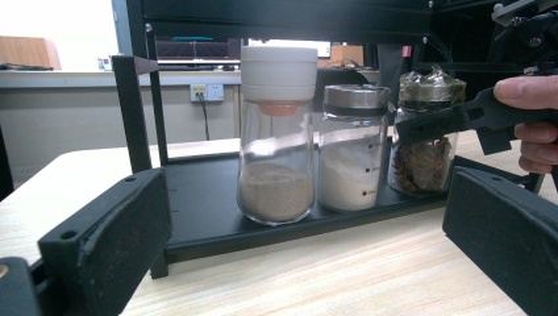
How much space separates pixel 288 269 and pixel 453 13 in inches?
76.92

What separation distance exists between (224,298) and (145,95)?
5.173 feet

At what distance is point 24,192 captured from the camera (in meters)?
0.369

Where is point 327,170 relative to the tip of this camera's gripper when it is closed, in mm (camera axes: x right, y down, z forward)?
(40, 4, 180)

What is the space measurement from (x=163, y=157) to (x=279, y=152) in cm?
23.3

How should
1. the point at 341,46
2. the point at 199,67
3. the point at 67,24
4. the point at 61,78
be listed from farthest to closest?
the point at 67,24
the point at 341,46
the point at 199,67
the point at 61,78

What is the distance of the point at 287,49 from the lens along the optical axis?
20.5 cm

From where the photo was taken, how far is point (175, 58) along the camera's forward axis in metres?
1.874

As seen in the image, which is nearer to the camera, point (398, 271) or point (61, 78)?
point (398, 271)

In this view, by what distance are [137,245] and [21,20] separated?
14.098ft

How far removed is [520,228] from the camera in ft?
0.224

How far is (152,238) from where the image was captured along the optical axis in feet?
0.263

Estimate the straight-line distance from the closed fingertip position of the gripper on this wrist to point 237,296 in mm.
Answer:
132

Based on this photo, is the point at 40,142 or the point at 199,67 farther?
the point at 199,67

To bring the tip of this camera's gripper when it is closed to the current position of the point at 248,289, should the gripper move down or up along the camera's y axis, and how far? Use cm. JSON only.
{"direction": "down", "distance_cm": 8.8}

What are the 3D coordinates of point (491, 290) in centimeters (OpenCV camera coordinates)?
(15.6, 9.6, 20.8)

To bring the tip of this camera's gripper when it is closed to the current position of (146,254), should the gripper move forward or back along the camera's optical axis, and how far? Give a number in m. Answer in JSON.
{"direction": "back", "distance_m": 0.036}

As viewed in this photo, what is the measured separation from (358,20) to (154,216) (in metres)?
0.440

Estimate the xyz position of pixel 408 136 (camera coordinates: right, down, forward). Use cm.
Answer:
(12.6, -2.2, 27.7)

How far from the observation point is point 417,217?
311mm

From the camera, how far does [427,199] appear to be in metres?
0.319

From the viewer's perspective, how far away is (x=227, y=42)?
1.985 m

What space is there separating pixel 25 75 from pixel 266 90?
165.4cm

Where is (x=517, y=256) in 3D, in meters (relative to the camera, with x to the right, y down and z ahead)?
(0.058, 0.024, 0.069)

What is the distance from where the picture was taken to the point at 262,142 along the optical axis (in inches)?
9.47

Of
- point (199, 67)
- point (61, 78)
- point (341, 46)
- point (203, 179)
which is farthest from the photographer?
point (341, 46)
